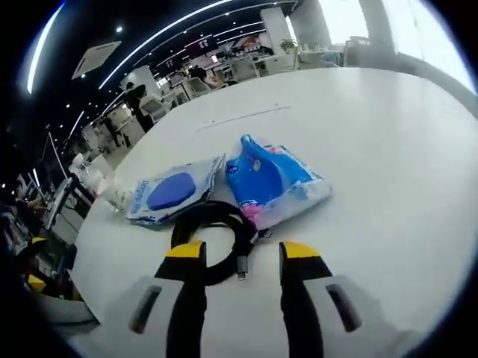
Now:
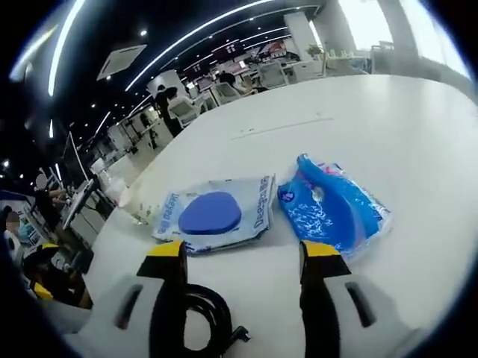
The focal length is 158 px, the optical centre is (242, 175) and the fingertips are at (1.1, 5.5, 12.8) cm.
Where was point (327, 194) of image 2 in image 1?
[263, 164]
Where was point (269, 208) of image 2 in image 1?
[212, 175]
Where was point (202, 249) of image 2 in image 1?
[161, 218]
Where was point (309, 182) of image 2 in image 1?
[251, 156]
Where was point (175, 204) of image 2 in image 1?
[145, 189]
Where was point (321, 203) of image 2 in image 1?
[258, 171]
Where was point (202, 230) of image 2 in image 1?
[165, 205]
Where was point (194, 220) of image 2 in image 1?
[159, 198]
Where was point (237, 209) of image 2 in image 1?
[192, 184]
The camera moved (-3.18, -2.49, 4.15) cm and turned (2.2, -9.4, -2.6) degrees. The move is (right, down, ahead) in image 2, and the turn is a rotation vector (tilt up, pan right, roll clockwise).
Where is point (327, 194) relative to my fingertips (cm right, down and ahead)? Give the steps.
In image 1: (263, 164)
Lens distortion: too large to triangulate
Estimated depth ~ 14.7 cm
Right of the camera ~ 9.0 cm
Down from the camera ~ 2.0 cm
From the fingertips = (right, down, depth) - fingertips = (9.0, 2.0, 14.7) - (1.1, 5.5, 12.8) = (7.9, -3.5, 1.9) cm
Is that point where the fingertips would close? no
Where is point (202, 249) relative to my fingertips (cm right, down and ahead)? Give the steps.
In image 1: (161, 218)
Lens distortion: too large to triangulate
Estimated depth ~ 18.9 cm
Right of the camera ~ -5.3 cm
Down from the camera ~ 9.9 cm
From the fingertips = (right, down, depth) - fingertips = (-5.3, 9.9, 18.9) - (1.1, 5.5, 12.8) = (-6.4, 4.4, 6.1) cm
Is that point where the fingertips would close? no
